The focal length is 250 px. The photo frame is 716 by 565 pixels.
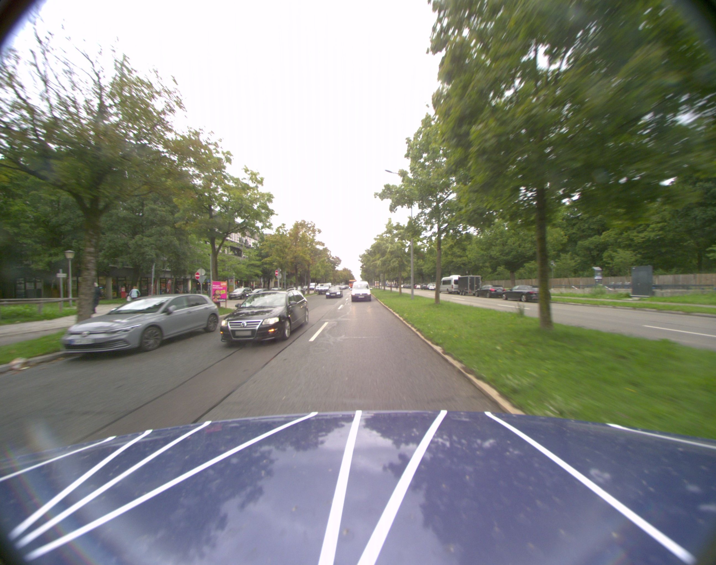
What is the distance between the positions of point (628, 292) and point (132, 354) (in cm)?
2873

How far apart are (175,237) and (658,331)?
34986 millimetres

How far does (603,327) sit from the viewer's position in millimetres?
8460

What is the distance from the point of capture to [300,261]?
31598 mm

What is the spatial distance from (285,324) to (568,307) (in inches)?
688

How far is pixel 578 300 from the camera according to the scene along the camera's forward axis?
60.6 feet

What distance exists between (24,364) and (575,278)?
173 feet

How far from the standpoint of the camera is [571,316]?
11388mm

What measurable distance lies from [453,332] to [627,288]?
1033 inches

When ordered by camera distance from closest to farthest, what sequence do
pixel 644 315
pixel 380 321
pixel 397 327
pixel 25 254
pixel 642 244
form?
pixel 397 327 < pixel 380 321 < pixel 644 315 < pixel 25 254 < pixel 642 244

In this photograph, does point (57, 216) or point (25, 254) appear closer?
point (57, 216)

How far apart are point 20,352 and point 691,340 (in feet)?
56.5

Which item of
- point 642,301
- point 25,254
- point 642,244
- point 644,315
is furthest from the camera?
point 642,244

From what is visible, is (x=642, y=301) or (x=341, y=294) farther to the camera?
(x=341, y=294)

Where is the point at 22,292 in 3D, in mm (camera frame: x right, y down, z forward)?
(-44352, 935, 33109)

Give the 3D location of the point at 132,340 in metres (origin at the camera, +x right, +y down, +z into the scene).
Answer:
(-5.51, 1.33, 6.10)

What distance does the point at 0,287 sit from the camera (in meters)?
33.1

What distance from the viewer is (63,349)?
18.8 ft

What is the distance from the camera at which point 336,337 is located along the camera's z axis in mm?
7964

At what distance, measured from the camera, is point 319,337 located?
8122mm

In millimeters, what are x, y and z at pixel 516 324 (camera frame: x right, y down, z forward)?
(5239, 1297, 8401)

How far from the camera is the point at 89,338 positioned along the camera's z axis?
19.1 ft

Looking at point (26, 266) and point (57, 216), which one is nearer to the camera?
point (57, 216)
